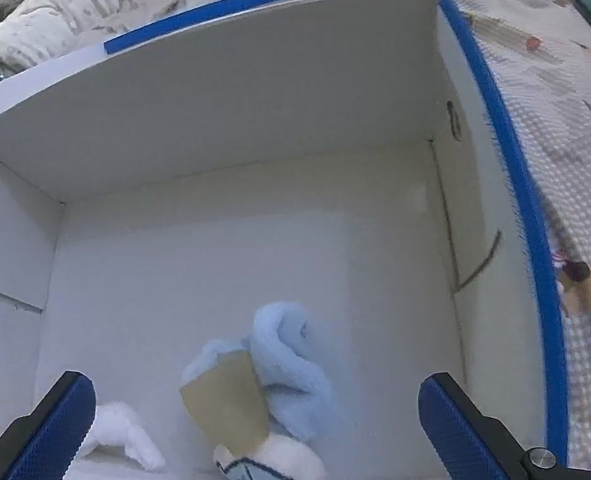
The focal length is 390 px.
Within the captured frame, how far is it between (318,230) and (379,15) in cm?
13.7

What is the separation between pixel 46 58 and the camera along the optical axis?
0.592 m

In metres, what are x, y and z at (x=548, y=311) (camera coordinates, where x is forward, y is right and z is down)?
(0.097, 0.075, 0.019)

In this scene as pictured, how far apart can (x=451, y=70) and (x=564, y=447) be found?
0.508ft

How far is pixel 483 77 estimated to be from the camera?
129mm

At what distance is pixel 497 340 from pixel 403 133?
6.15 inches

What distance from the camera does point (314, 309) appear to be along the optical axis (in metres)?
0.232

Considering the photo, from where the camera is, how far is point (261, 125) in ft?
0.815

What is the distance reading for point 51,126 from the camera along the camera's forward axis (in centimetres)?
23.0

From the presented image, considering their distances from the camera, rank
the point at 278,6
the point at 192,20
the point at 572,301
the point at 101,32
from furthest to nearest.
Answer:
1. the point at 101,32
2. the point at 192,20
3. the point at 572,301
4. the point at 278,6

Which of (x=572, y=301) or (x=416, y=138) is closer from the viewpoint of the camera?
(x=572, y=301)

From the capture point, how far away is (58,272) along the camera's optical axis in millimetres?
298

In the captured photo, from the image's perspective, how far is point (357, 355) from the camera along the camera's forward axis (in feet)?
0.708

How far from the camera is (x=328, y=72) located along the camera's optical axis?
0.208 meters

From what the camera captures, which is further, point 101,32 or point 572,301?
point 101,32

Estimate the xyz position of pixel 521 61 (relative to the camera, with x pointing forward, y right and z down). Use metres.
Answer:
(0.377, 0.274, -0.215)

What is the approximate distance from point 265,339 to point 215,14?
37.2 cm

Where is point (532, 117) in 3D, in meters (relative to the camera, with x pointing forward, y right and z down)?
(0.304, 0.222, -0.117)

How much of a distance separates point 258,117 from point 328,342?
146mm

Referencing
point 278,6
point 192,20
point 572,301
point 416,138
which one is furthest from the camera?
point 192,20

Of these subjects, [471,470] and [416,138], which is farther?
[416,138]

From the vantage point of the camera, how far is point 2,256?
247mm

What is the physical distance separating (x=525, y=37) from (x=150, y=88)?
0.453m
